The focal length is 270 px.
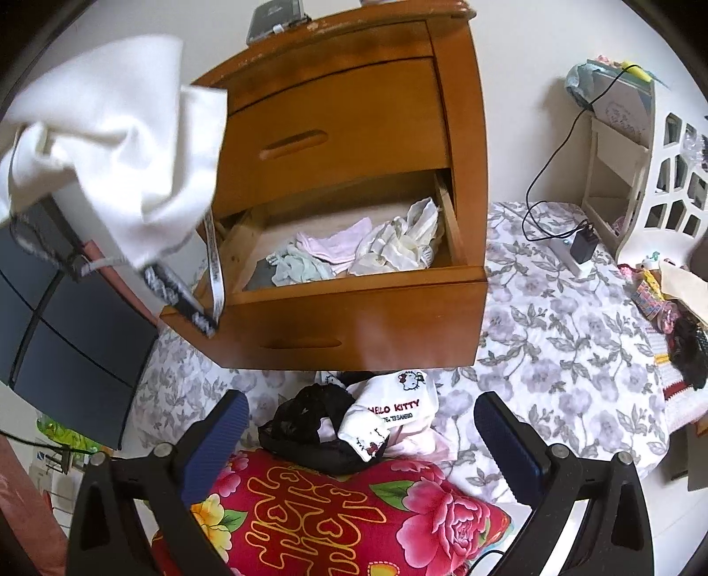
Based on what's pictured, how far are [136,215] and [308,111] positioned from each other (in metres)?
0.252

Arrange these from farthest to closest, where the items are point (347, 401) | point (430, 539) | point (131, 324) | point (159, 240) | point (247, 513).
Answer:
1. point (131, 324)
2. point (347, 401)
3. point (247, 513)
4. point (430, 539)
5. point (159, 240)

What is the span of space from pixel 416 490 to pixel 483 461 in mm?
165

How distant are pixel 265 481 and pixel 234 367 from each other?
0.202m

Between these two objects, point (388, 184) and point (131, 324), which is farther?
point (131, 324)

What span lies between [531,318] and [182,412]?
75.9 centimetres

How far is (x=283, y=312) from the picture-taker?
24.5cm

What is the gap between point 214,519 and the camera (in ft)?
0.608

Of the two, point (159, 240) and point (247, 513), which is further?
point (247, 513)

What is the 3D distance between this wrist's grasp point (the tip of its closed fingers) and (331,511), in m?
0.151

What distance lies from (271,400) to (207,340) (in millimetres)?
203

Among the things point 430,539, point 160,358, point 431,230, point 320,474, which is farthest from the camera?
point 160,358

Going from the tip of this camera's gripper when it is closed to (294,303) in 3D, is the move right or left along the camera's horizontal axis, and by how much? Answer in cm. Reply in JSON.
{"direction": "left", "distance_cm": 5.8}

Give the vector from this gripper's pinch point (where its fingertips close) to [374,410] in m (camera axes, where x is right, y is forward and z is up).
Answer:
(0.018, 0.199, -0.088)

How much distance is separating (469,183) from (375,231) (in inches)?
5.72

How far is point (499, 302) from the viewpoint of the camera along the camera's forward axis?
460mm

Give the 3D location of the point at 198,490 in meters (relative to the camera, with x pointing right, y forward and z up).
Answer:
(-0.051, 0.061, -0.057)

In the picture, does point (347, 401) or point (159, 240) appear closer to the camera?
point (159, 240)

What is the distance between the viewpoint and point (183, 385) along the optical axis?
549 millimetres

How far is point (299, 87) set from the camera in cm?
22.2

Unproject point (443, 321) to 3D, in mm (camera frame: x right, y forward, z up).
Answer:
(73, 228, -8)

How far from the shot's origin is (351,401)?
0.352 meters

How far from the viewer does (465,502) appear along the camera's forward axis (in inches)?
8.59

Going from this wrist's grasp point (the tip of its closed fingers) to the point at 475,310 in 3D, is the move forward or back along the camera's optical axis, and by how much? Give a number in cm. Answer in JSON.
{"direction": "forward", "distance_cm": 8.1}

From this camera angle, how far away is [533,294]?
1.461ft

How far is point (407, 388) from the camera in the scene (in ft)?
1.184

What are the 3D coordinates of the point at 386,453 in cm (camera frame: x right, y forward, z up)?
(3.5, 31.3, -18.0)
